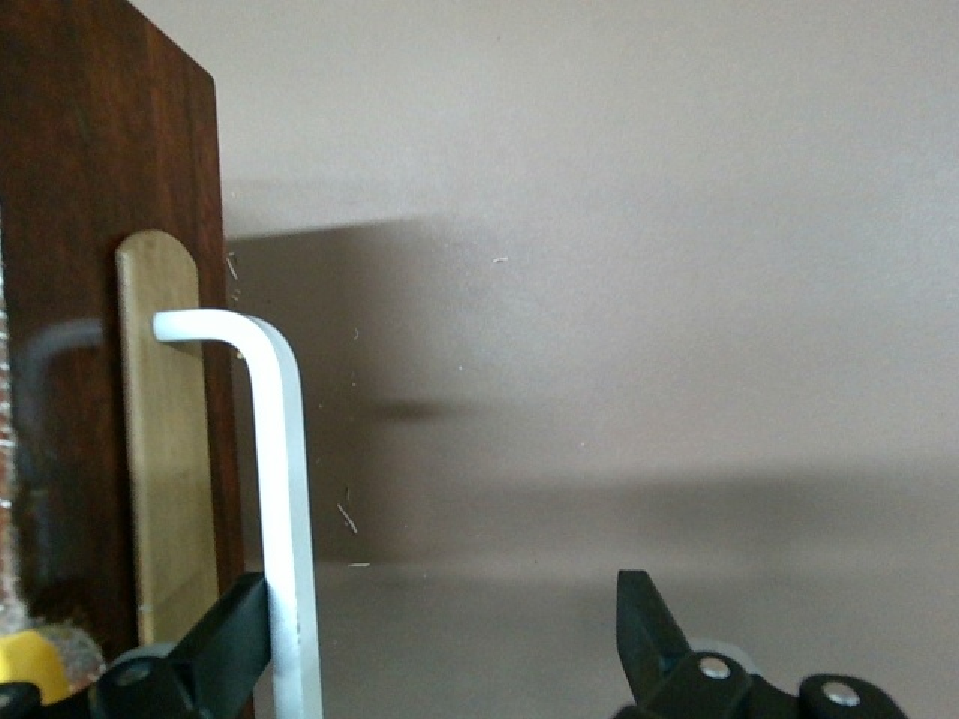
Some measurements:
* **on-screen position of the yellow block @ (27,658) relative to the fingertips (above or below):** below
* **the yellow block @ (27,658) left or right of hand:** left
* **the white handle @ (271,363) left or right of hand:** left
